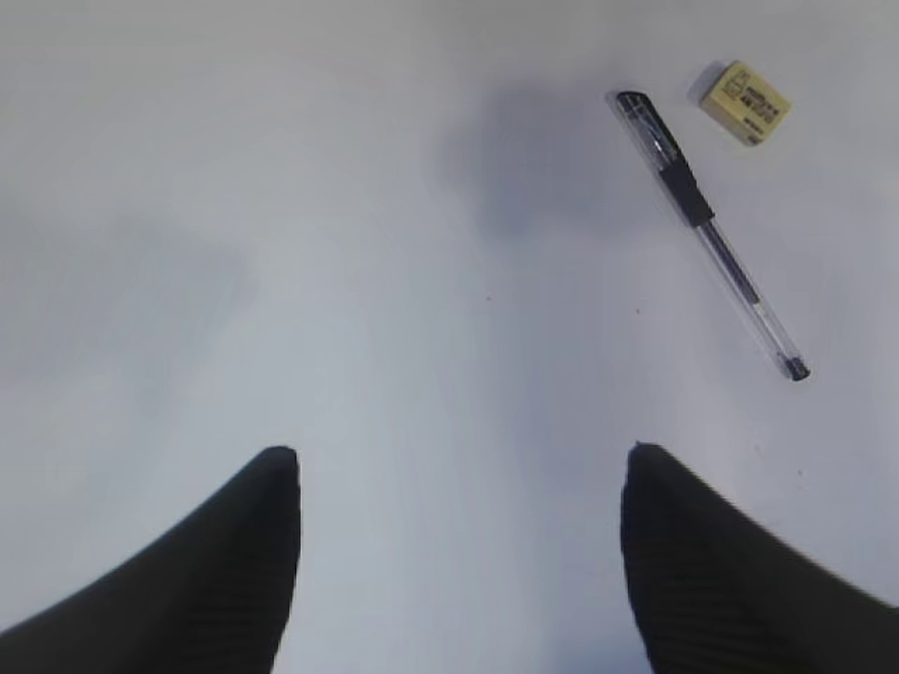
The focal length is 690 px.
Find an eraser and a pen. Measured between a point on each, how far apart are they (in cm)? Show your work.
Eraser: pixel (745, 103), depth: about 30.5 cm
Pen: pixel (710, 232), depth: about 31.3 cm
Gap in the image plane: about 5.7 cm
Depth gap = 31.3 - 30.5 = 0.8 cm
Total distance = sqrt(gap in the image plane^2 + depth gap^2) = sqrt(5.7^2 + 0.8^2) = 5.8 cm
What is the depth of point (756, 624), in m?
0.07
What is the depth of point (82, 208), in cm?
29.3
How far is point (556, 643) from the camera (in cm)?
30.6
